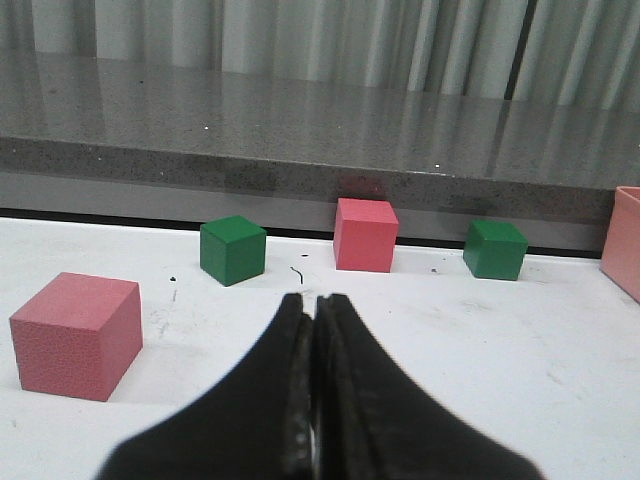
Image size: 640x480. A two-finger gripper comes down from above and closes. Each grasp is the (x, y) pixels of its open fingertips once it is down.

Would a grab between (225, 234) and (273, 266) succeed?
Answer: Yes

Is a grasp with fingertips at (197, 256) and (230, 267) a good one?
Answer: No

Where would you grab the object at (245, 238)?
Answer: [[201, 270], [275, 251]]

